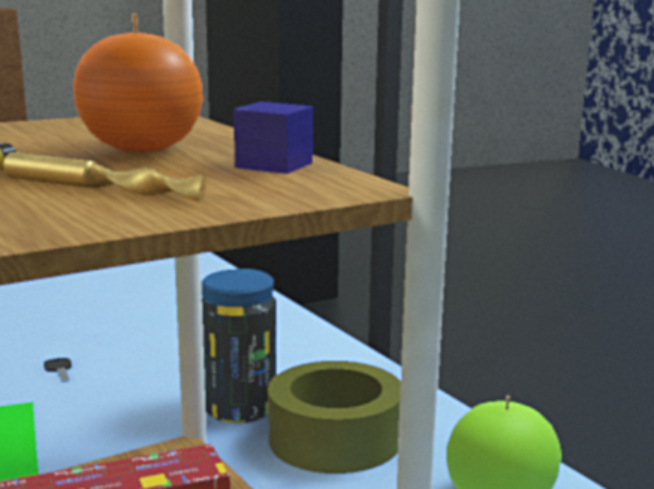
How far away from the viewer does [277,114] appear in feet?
1.597

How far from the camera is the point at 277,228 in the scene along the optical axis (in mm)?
414

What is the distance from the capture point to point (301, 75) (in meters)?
2.664

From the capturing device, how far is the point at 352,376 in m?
0.801

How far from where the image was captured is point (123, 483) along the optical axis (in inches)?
24.61

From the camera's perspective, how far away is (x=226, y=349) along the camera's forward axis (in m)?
0.780

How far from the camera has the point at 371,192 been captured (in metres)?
0.459

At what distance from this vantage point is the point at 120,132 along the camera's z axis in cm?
51.4
